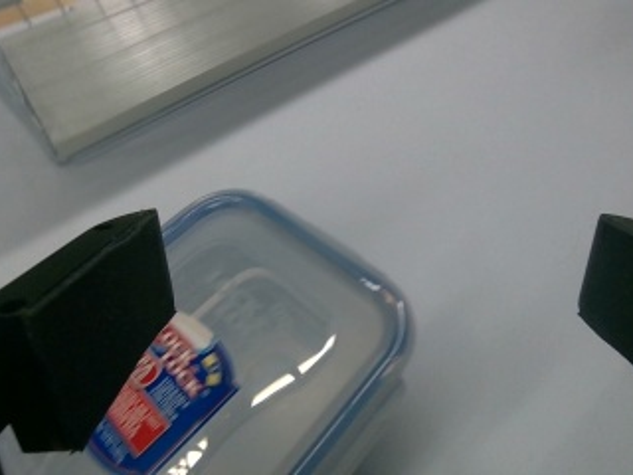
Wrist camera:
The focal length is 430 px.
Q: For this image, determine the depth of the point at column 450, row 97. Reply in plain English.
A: The distance from the camera to the point at column 450, row 97 is 25.0cm.
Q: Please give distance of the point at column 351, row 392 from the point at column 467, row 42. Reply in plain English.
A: The vector from the point at column 351, row 392 to the point at column 467, row 42 has a length of 24.4cm.
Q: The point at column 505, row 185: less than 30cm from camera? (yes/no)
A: Yes
